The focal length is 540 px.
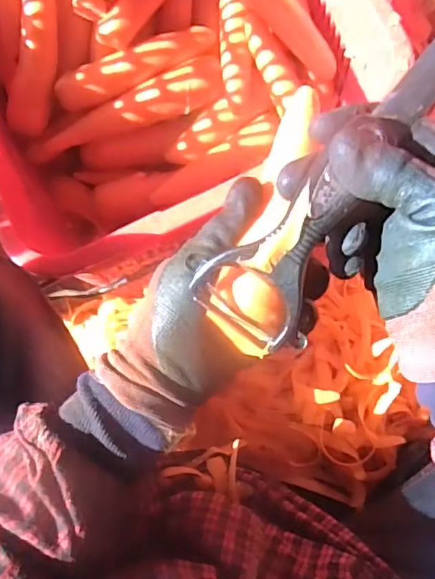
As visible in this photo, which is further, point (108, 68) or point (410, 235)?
point (108, 68)

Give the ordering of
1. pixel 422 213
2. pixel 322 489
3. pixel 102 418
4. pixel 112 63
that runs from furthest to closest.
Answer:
pixel 112 63
pixel 322 489
pixel 102 418
pixel 422 213

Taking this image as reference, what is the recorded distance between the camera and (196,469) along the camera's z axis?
1.520 ft

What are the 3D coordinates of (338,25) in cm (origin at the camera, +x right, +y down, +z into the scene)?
(12.4, -27.1, 63.9)

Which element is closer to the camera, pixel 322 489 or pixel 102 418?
pixel 102 418

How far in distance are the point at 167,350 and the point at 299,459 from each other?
31.8 cm

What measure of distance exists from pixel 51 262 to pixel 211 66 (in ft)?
1.069

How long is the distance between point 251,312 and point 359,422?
354 mm

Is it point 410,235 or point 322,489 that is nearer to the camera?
point 410,235

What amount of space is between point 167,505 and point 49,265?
275 mm

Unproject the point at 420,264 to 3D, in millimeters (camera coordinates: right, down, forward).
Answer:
(98, -10, 277)

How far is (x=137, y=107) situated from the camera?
2.256 ft

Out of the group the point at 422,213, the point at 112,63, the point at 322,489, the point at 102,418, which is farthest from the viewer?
the point at 112,63

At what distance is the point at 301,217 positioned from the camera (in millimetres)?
283

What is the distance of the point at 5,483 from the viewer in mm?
295

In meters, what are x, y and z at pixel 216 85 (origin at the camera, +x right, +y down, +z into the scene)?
(-0.004, -0.239, 0.708)

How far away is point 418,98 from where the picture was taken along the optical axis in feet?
1.034

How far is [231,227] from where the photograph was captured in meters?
0.323

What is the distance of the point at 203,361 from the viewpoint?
0.319 m

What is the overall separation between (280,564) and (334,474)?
0.227 m

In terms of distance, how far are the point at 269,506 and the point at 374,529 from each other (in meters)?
0.192

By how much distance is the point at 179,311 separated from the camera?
0.308m

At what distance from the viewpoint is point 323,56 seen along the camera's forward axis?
2.146 feet
